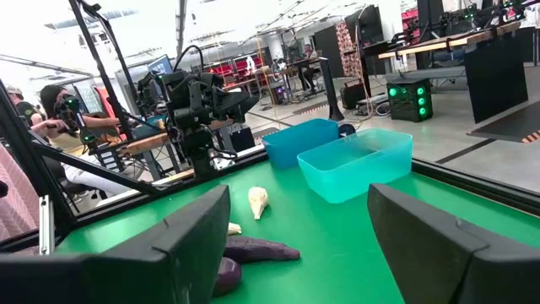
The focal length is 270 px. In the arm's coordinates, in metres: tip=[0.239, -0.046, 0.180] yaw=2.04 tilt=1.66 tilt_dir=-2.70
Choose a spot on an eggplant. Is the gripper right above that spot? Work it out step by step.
Eggplant: at (246, 249)
Going straight down, the gripper lands: below the image
Offset right in the image ≈ -0.087 m
Offset up in the image ≈ 0.229 m
Image right, in the arm's axes = (cos(yaw), sin(yaw)) = (cos(2.04), sin(2.04)) = (-0.452, 0.892)
Image up, in the arm's axes = (-sin(yaw), cos(yaw)) = (-0.892, -0.452)
Move = offset right · image right + offset up · image up = -0.087 · (-0.452, 0.892) + 0.229 · (-0.892, -0.452) = (-0.165, -0.181) m
Goal = tip + move = (0.239, -0.046) + (-0.165, -0.181) = (0.074, -0.227) m
Length of the move = √((-0.165)² + (-0.181)²) = 0.245 m
Lined up (within 0.02 m)? 0.245 ≥ 0.02, so no
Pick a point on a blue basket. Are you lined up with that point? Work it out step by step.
Blue basket: at (366, 159)
Going straight down, the gripper lands: below the image
Offset right in the image ≈ 0.124 m
Offset up in the image ≈ 0.334 m
Image right, in the arm's axes = (cos(yaw), sin(yaw)) = (cos(2.04), sin(2.04)) = (-0.452, 0.892)
Image up, in the arm's axes = (-sin(yaw), cos(yaw)) = (-0.892, -0.452)
Move = offset right · image right + offset up · image up = 0.124 · (-0.452, 0.892) + 0.334 · (-0.892, -0.452) = (-0.354, -0.040) m
Goal = tip + move = (0.239, -0.046) + (-0.354, -0.040) = (-0.115, -0.086) m
Length of the move = √((-0.354)² + (-0.040)²) = 0.356 m
Lined up (within 0.02 m)? 0.356 ≥ 0.02, so no
